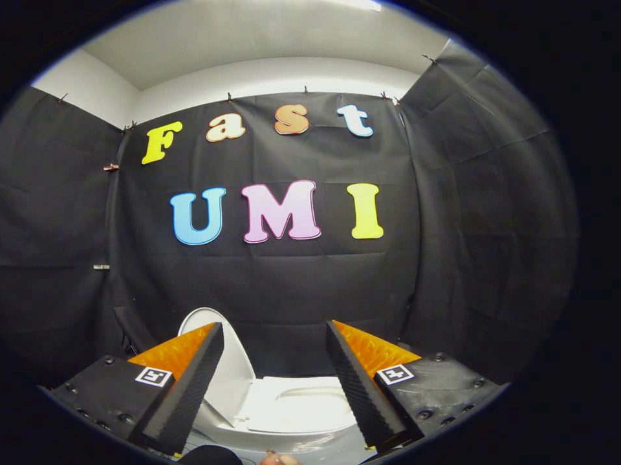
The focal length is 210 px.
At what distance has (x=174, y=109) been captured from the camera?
1.064m

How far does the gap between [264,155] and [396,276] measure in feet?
3.193

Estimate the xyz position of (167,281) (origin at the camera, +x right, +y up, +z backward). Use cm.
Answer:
(-73.0, -29.0, -89.2)

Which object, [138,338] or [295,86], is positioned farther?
[295,86]

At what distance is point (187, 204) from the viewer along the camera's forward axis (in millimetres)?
955

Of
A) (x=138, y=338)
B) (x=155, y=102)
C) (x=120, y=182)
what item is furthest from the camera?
(x=155, y=102)

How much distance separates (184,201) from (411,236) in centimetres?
120.7

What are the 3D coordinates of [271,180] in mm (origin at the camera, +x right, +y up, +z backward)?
(-186, 296, -1004)

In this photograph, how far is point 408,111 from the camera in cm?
111.4

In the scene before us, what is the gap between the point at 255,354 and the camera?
2.867 ft

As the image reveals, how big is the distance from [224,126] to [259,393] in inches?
59.23

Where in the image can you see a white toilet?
(296, 413)

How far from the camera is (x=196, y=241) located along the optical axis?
930 millimetres

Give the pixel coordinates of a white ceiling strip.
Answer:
[270, 45]

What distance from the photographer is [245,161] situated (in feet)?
3.324

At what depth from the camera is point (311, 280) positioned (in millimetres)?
933

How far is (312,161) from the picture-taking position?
1051 mm

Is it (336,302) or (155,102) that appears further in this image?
(155,102)

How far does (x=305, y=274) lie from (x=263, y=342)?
1.462 feet
